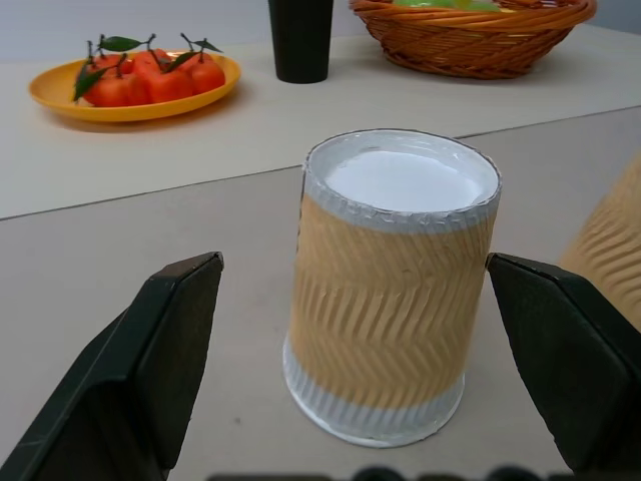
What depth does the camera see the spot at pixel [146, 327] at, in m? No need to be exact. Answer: Measured from the camera, the spot at pixel [146, 327] is 0.06 meters away.
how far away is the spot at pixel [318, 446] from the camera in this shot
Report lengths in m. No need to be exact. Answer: The camera is separated from the spot at pixel [318, 446] by 0.13 meters.
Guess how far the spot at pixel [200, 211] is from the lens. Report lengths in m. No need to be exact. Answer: The camera is separated from the spot at pixel [200, 211] by 0.25 meters.
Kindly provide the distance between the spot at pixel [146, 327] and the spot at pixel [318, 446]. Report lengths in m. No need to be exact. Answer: The segment joining the spot at pixel [146, 327] and the spot at pixel [318, 446] has a length of 0.09 meters.
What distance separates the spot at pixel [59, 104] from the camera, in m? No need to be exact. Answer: The distance between the lens and the spot at pixel [59, 104] is 0.33 meters.
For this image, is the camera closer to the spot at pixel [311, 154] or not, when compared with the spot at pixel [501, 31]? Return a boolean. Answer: True
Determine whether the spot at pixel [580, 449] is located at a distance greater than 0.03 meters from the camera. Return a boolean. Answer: True
